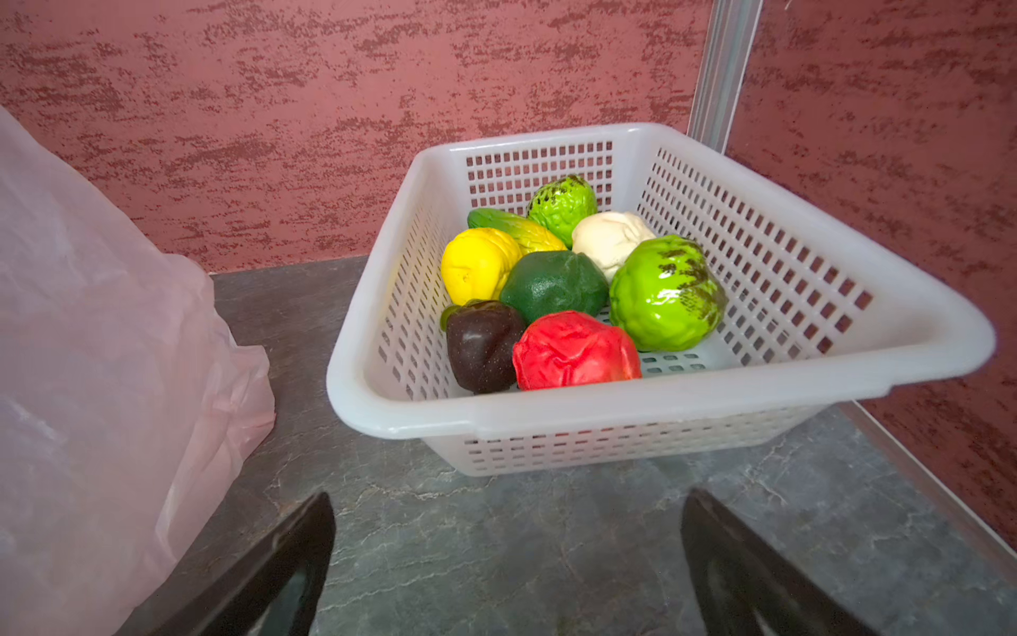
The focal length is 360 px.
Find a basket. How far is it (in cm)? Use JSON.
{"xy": [660, 407], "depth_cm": 12.9}
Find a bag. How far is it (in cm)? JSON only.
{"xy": [100, 358], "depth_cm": 15.0}
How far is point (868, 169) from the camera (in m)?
0.266
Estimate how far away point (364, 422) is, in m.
0.134
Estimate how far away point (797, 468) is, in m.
0.203
